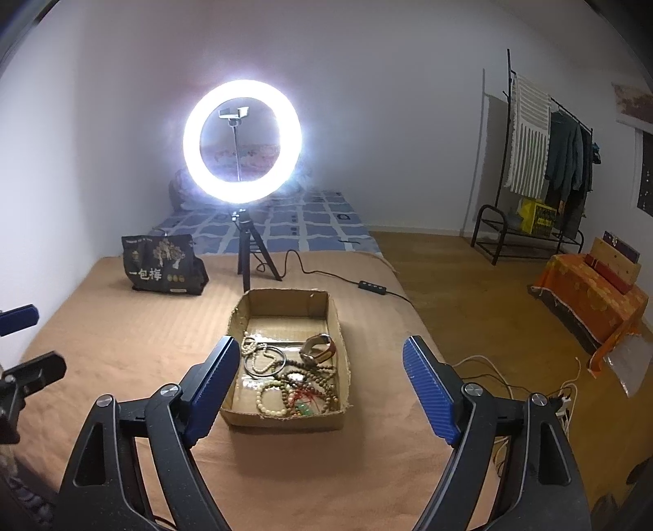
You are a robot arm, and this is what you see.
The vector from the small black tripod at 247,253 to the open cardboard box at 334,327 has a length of 26.3 cm.
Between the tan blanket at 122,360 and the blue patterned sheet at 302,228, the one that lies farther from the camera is the blue patterned sheet.
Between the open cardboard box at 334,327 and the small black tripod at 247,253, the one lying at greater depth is the small black tripod.
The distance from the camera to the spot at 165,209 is 113.0 cm.
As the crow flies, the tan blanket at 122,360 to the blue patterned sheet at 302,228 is 79.7 cm.
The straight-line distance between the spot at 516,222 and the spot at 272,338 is 198.4 cm.
